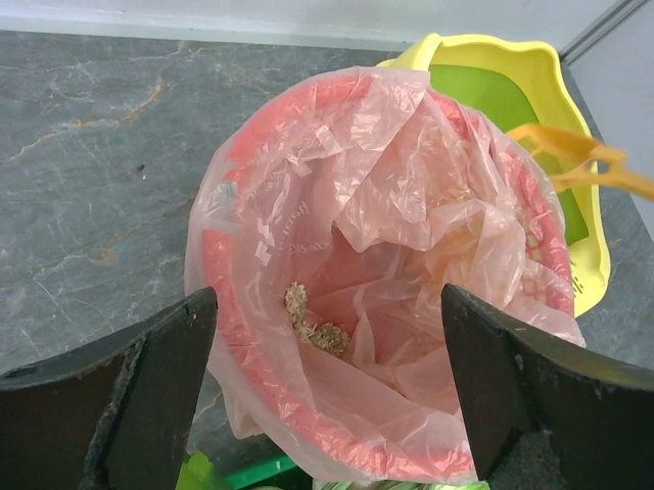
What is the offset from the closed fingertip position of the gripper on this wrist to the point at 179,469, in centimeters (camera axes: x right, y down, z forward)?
(-4.2, 4.5, -3.4)

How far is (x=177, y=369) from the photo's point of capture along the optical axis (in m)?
0.114

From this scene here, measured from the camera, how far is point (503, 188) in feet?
0.967

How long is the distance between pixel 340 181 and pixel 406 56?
22.7 centimetres

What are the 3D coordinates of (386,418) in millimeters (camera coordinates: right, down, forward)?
(30, 97, 225)

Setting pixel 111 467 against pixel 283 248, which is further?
pixel 283 248

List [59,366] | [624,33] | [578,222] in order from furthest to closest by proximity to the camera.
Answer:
[624,33], [578,222], [59,366]

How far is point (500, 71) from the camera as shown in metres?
0.550

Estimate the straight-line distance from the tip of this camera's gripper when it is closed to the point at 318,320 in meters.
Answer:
0.273

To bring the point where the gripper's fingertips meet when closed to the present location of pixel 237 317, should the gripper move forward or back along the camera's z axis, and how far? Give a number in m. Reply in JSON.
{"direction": "forward", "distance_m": 0.042}

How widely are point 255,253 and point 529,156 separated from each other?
214 millimetres

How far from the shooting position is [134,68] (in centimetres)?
45.5

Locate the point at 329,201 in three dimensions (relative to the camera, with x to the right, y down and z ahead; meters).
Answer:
(-0.003, -0.033, 0.299)

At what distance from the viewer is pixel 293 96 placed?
0.245 m

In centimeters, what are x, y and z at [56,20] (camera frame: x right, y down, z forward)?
(-30.7, -25.0, 44.0)

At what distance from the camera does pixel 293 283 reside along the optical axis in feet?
1.223

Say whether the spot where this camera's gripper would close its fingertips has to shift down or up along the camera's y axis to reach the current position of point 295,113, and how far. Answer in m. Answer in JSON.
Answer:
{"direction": "up", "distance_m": 0.100}

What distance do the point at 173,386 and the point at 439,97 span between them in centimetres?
26.1

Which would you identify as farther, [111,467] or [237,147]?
[237,147]

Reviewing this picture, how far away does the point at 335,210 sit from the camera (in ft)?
0.982

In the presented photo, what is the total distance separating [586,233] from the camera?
0.502 meters

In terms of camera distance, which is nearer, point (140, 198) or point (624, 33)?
point (140, 198)

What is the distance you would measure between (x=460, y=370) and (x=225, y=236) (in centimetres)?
13.1

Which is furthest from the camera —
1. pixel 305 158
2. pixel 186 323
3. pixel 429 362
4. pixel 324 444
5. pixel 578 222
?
pixel 578 222

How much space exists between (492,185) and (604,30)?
0.706 meters

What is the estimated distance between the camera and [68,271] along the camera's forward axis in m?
0.367

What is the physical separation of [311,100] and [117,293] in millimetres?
266
